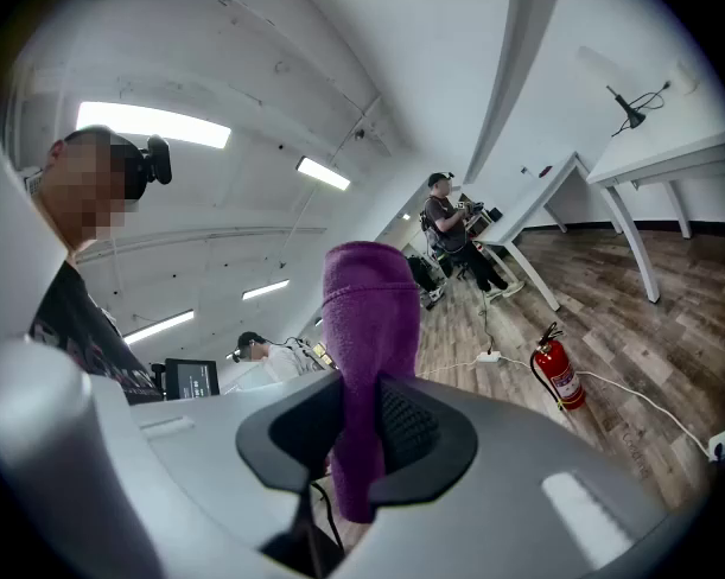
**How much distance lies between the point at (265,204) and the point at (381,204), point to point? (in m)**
2.6

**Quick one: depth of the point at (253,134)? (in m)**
1.6

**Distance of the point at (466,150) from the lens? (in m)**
1.8

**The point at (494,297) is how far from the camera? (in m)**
2.0

